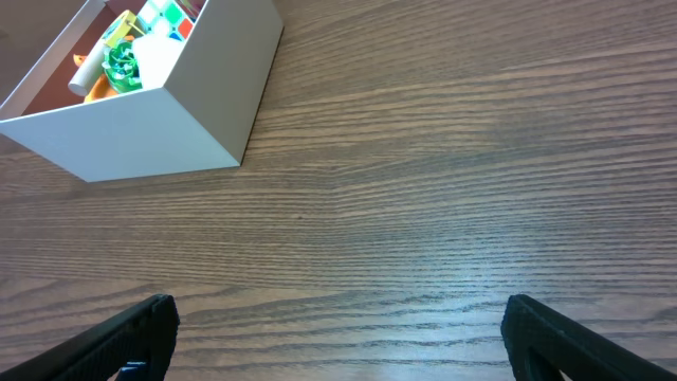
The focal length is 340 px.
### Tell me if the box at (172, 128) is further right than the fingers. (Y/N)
N

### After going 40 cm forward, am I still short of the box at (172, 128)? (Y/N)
N

